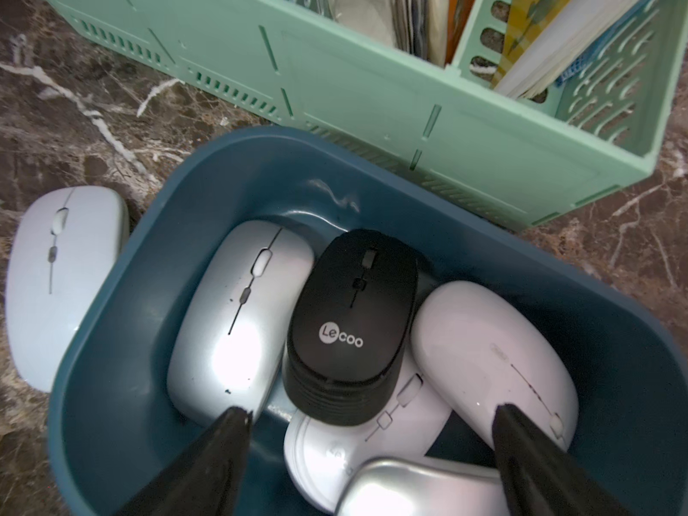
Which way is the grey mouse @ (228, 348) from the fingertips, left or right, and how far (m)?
Something like 0.07m left.

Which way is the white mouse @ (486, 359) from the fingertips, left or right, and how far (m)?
Something like 0.06m right.

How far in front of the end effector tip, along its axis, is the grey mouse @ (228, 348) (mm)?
52mm.

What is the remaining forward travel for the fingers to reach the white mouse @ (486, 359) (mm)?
The white mouse @ (486, 359) is 43mm ahead.

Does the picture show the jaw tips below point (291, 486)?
No.

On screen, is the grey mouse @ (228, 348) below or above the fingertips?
The grey mouse @ (228, 348) appears above the fingertips in the image.

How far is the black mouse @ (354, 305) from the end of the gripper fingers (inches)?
I estimate 2in.

